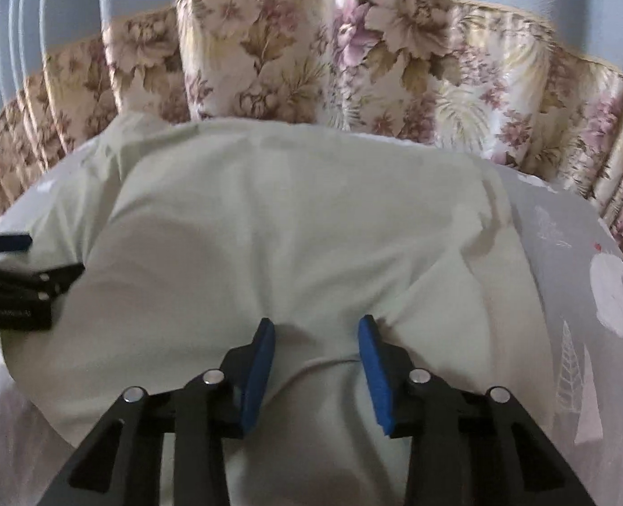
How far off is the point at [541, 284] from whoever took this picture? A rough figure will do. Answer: About 0.17 m from the camera.
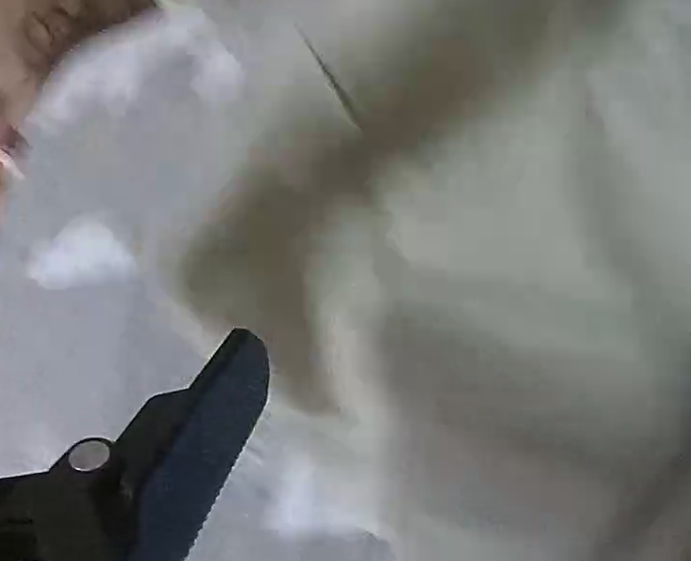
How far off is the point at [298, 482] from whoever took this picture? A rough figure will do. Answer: About 0.21 m from the camera.
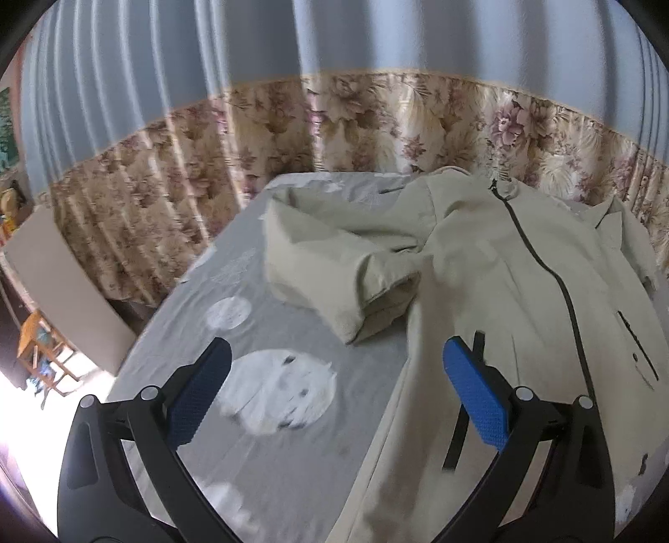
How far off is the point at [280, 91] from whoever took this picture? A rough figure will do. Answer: About 0.54 m from the camera.
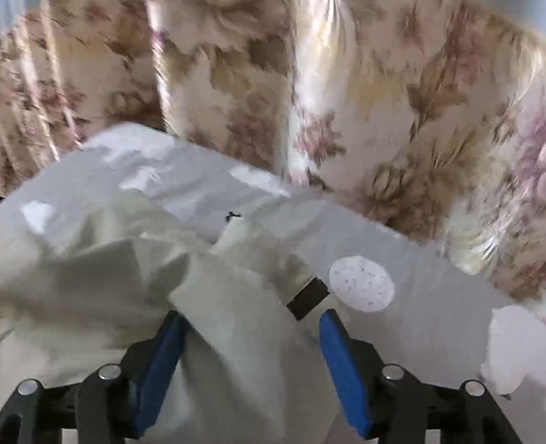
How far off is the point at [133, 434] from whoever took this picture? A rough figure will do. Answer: About 0.06 m from the camera.
